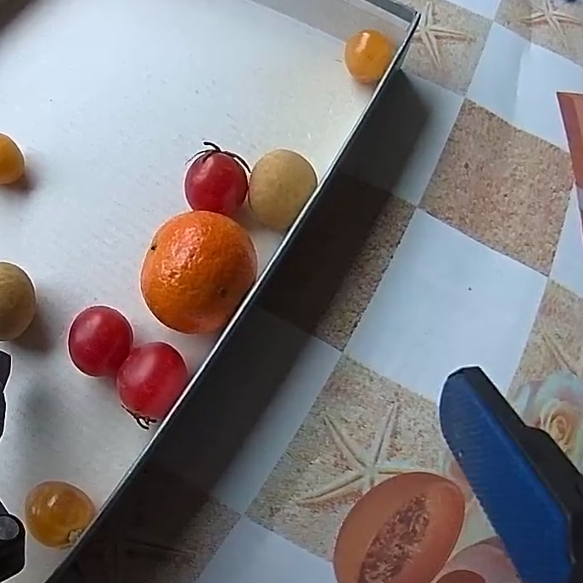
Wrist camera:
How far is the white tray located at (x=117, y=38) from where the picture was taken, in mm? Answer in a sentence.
The depth of the white tray located at (x=117, y=38) is 236 millimeters.
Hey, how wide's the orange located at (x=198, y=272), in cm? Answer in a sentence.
From the image, the width of the orange located at (x=198, y=272) is estimated at 3.2 centimeters.
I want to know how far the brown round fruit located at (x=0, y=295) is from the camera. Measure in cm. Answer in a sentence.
The brown round fruit located at (x=0, y=295) has a depth from the camera of 16.3 centimeters.
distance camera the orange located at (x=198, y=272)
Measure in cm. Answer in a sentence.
Relative to the camera, the orange located at (x=198, y=272) sits at a depth of 15.0 centimeters.
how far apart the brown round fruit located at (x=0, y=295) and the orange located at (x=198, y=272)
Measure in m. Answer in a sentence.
The straight-line distance between the brown round fruit located at (x=0, y=295) and the orange located at (x=198, y=272) is 0.069 meters.
